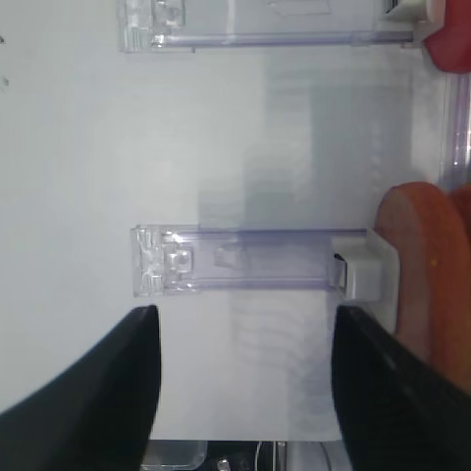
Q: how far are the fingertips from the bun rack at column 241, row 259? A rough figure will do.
14 cm
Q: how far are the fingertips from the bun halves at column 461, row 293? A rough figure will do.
8 cm
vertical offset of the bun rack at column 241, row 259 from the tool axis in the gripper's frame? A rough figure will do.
5 cm down
